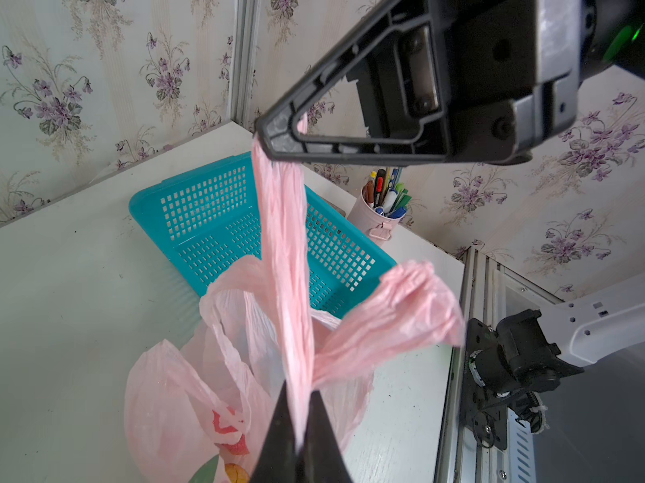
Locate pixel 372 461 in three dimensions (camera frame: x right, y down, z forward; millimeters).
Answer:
(64, 270, 365)

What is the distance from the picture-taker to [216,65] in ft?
2.141

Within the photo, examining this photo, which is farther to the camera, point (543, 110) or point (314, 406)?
point (543, 110)

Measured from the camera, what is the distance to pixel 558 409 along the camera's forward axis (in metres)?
0.510

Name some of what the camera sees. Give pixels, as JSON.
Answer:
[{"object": "free handle", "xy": [413, 300]}]

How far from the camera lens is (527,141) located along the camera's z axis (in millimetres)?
107

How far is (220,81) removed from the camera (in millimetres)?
689

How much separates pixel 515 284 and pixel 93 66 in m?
0.966

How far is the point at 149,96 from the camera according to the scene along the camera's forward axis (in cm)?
53.5

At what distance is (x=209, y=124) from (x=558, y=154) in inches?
31.70

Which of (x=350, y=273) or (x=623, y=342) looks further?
(x=350, y=273)

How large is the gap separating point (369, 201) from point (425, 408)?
0.338 metres

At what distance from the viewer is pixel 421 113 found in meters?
0.118

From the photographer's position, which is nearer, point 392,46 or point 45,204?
point 392,46

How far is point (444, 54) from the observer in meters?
0.110

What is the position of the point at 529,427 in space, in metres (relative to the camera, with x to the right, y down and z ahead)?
(0.330, 0.280, 0.469)

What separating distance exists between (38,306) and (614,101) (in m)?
0.935

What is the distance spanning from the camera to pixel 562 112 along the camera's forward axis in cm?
10.6
